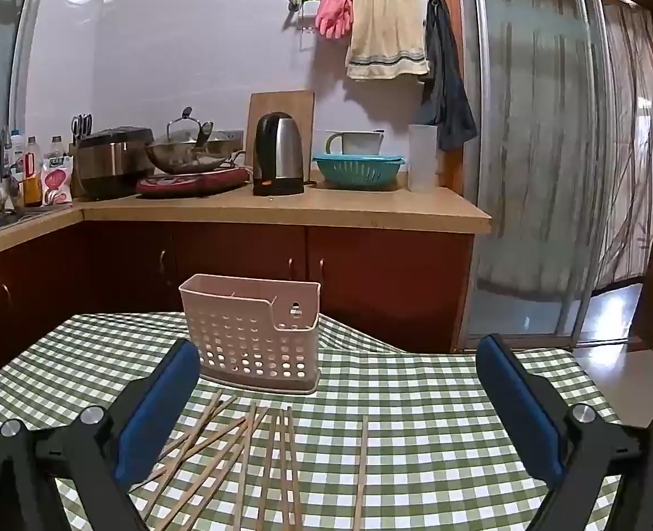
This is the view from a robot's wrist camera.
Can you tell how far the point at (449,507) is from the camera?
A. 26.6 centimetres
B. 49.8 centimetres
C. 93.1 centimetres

A

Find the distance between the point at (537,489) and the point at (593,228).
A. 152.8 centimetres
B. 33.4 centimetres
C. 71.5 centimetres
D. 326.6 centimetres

A

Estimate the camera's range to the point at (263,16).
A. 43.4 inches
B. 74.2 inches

A

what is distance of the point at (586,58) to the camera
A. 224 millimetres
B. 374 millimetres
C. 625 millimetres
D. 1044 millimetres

D

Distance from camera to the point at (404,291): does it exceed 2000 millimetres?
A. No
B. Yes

A

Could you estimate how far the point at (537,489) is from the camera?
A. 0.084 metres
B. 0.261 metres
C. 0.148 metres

B

